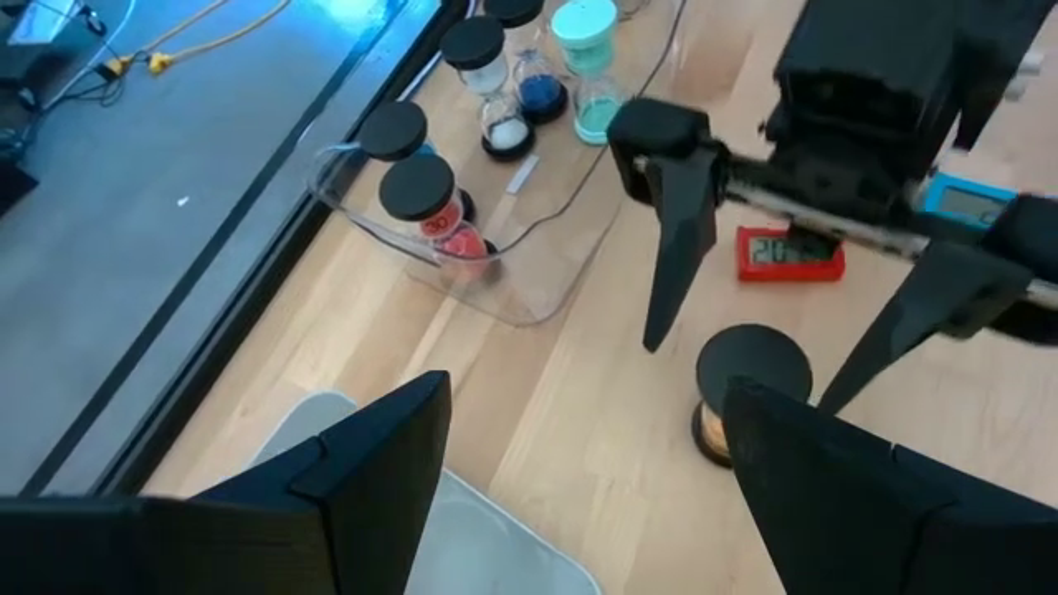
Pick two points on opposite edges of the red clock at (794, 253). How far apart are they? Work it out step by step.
True size ~ 6.3 cm
Endpoints: (736, 253), (842, 253)
Size in pixels = 842 - 736 = 106 px
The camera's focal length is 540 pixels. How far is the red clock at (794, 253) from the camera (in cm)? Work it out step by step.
Distance from the camera = focal length * true size / size in pixels = 540 * 6.3 / 106 = 32.1 cm
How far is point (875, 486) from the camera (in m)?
0.064
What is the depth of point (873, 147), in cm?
19.9
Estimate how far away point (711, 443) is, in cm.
30.0
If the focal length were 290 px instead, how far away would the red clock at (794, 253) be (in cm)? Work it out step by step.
Distance from the camera = focal length * true size / size in pixels = 290 * 6.3 / 106 = 17.2 cm
